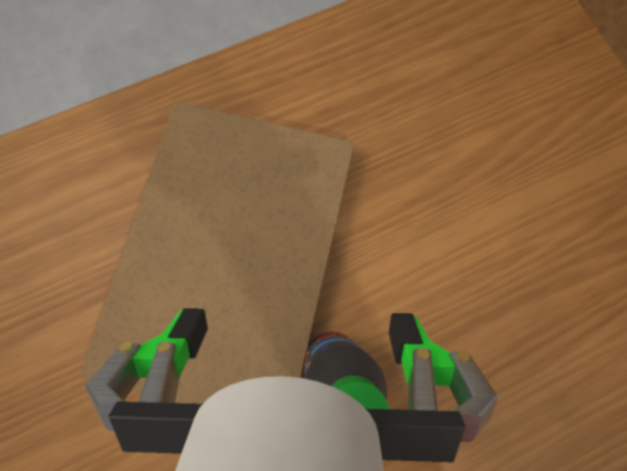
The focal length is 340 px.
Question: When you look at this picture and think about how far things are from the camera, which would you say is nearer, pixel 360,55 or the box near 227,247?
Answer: The box near 227,247.

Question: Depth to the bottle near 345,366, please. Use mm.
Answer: About 186 millimetres.

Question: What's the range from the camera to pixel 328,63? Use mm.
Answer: About 358 millimetres.

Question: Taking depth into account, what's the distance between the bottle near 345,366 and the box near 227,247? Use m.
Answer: About 0.158 metres.

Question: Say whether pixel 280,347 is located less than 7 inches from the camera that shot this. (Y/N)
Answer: N.

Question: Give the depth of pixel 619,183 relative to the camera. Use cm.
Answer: About 34.1 centimetres.

